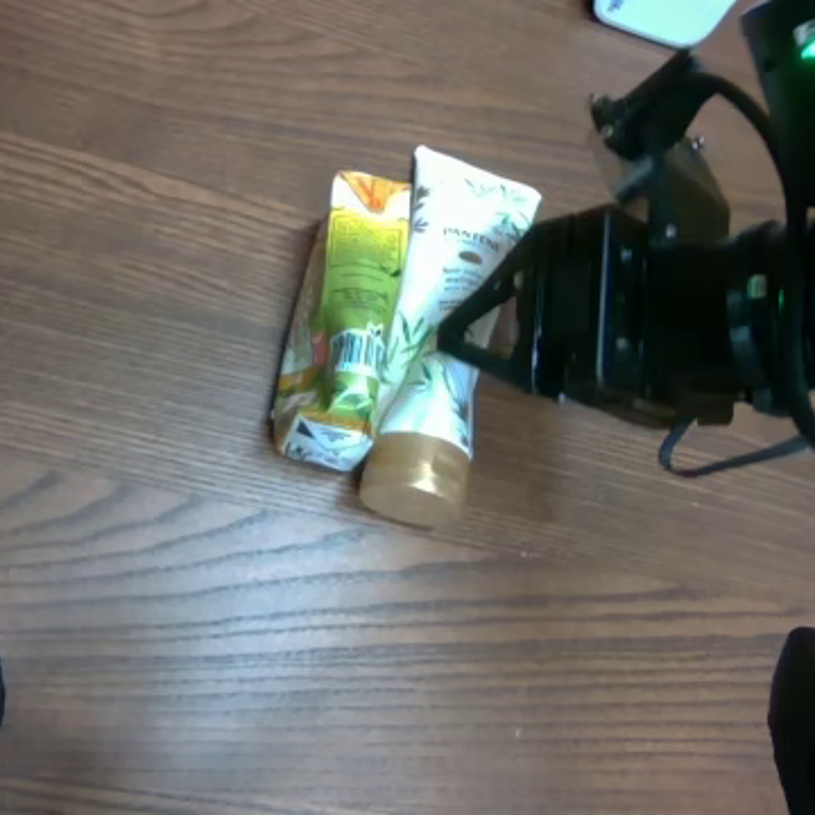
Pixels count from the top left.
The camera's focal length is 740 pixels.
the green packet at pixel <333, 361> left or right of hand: left
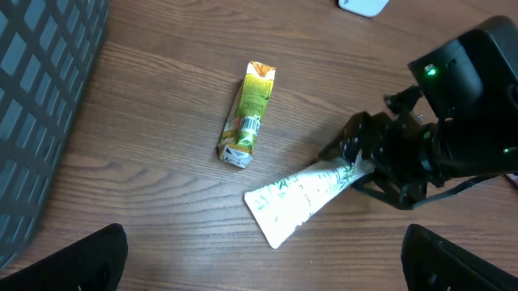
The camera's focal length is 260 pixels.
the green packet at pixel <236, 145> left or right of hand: left
